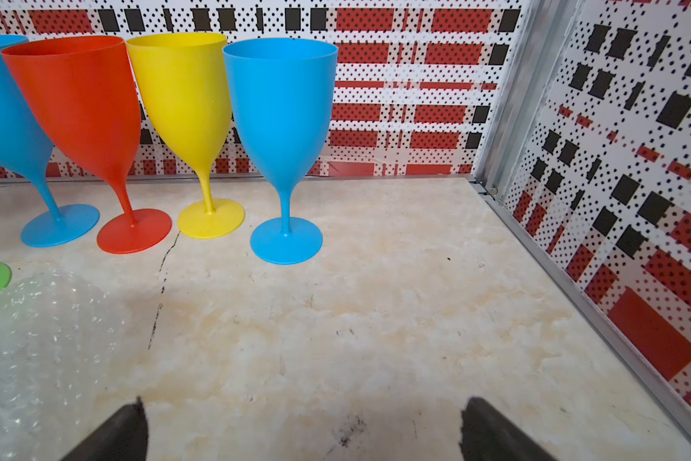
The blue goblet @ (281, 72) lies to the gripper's left.
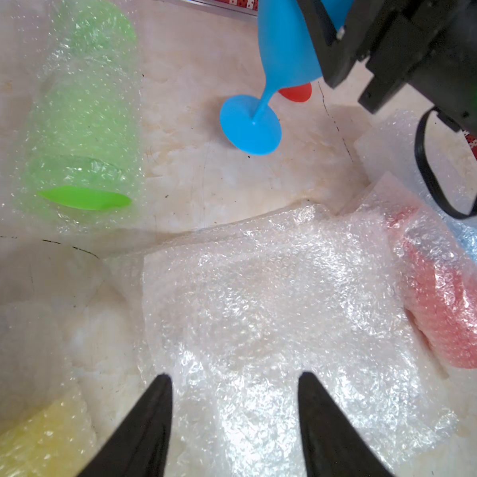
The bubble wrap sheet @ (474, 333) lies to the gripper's right.
